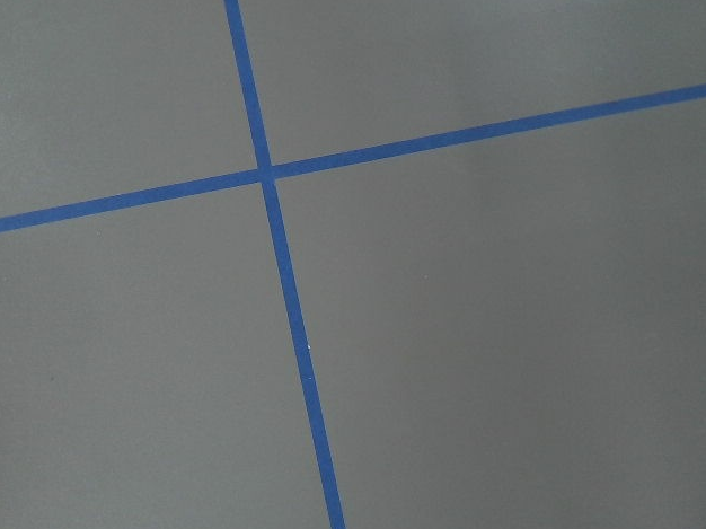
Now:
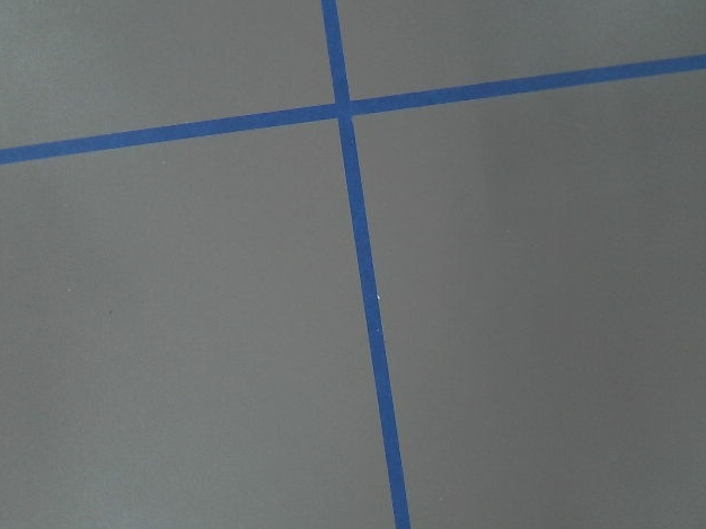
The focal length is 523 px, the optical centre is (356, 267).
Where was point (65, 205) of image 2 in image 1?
[5, 279]
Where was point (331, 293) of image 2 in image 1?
[264, 346]
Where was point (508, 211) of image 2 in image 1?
[424, 259]
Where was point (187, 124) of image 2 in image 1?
[119, 196]
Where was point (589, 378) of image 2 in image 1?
[511, 409]
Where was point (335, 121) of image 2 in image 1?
[259, 185]
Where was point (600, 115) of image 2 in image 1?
[502, 166]
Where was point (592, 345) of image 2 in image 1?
[511, 378]
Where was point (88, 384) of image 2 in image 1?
[33, 449]
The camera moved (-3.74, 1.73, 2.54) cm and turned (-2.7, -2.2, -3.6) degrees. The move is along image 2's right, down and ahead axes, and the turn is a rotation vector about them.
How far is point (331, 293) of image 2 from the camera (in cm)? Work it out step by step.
Match in image 1: (264, 346)
Lens distortion: small
With the camera's turn undone = (264, 346) rotated by (2.7, 2.2, 3.6) degrees = (281, 315)
Disparity in x = 281 - 331 = -50 px
Pixels from centre = 281 - 356 = -75 px
Depth = (focal length * move right - pixels from centre * move ahead) / disparity = (523 * (-3.74) - (-75) * 2.54) / (-50) = (-1956.02 - (-190.5)) / (-50) = -1765.52 / (-50) = 35.3 cm
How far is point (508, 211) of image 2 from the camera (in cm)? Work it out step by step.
Match in image 1: (424, 259)
Lens distortion: small
With the camera's turn undone = (424, 259) rotated by (2.7, 2.2, 3.6) degrees = (446, 239)
Disparity in x = 446 - 508 = -62 px
Pixels from centre = 446 - 356 = 90 px
Depth = (focal length * move right - pixels from centre * move ahead) / disparity = (523 * (-3.74) - 90 * 2.54) / (-62) = (-1956.02 - 228.6) / (-62) = -2184.62 / (-62) = 35.2 cm
